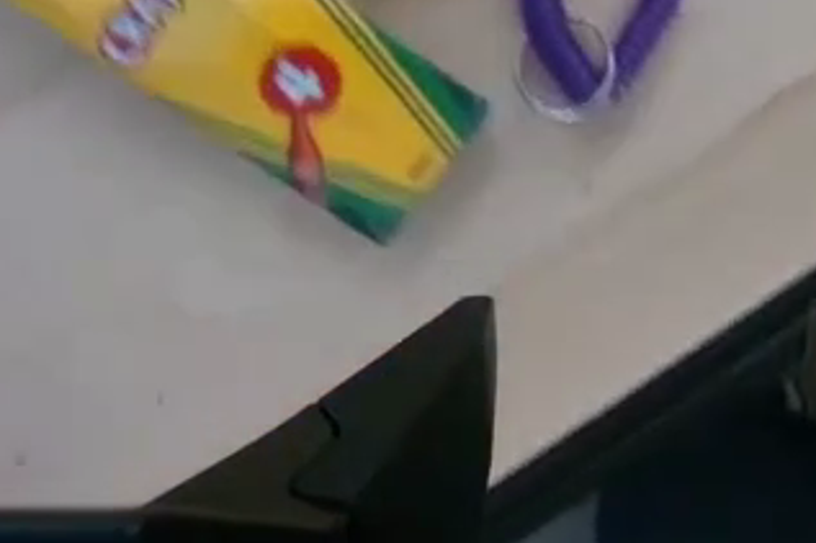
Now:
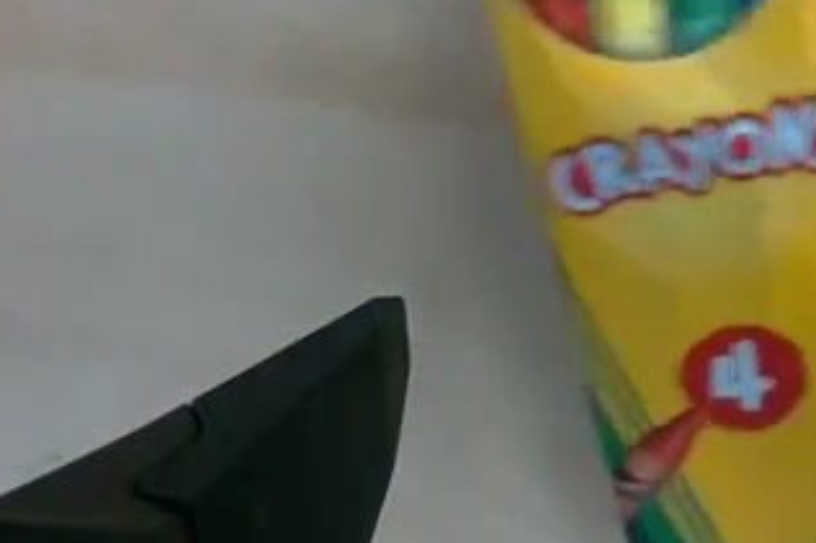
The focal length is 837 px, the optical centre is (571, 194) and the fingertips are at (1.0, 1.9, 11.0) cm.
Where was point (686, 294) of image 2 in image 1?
[227, 60]
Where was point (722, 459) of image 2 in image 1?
[336, 133]
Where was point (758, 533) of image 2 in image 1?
[396, 159]
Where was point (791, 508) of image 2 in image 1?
[397, 131]
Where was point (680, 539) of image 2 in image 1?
[363, 196]
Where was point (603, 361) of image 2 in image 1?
[225, 128]
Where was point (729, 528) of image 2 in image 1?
[380, 168]
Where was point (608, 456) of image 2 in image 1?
[283, 179]
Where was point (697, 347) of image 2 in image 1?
[261, 83]
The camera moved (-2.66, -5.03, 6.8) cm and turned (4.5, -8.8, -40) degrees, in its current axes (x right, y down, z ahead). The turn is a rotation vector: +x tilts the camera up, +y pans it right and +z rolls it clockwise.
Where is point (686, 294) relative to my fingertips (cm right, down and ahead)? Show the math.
In image 1: (227, 60)
Lens distortion: small
Corrected for the turn = (227, 60) rotated by (-4.5, 8.8, 40) degrees = (498, -11)
Parallax in y = -11 − 294 = -305 px
Pixels from centre = -11 − 194 = -205 px
Depth = (focal length × move down − pixels from centre × move ahead) / parallax = (837 × (-5.03) − (-205) × 6.8) / (-305) = (-4210.11 − (-1394)) / (-305) = -2816.11 / (-305) = 9.2 cm
Right of the camera = (x − centre x) × depth / focal length = (686 − 571) × 9.2 / 837 = 1.3 cm
Down from the camera = (y − centre y) × depth / focal length = (294 − 194) × 9.2 / 837 = 1.1 cm
From the fingertips = (right, down, depth) − fingertips = (1.3, 1.1, 9.2) − (1.0, 1.9, 11.0) = (0.3, -0.8, -1.8) cm
If I closed now, would that point be between the fingertips? maybe
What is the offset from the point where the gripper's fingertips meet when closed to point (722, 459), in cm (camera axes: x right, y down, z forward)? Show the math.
In image 1: (336, 133)
Lens distortion: small
Corrected for the turn = (336, 133) rotated by (-4.5, 8.8, 40) degrees = (530, 105)
Parallax in y = 105 − 459 = -354 px
Pixels from centre = 105 − 194 = -89 px
Depth = (focal length × move down − pixels from centre × move ahead) / parallax = (837 × (-5.03) − (-89) × 6.8) / (-354) = (-4210.11 − (-605.2)) / (-354) = -3604.91 / (-354) = 10.2 cm
Right of the camera = (x − centre x) × depth / focal length = (722 − 571) × 10.2 / 837 = 1.8 cm
Down from the camera = (y − centre y) × depth / focal length = (459 − 194) × 10.2 / 837 = 3.2 cm
From the fingertips = (right, down, depth) − fingertips = (1.8, 3.2, 10.2) − (1.0, 1.9, 11.0) = (0.8, 1.3, -0.8) cm
If I closed now, would that point be between the fingertips? maybe
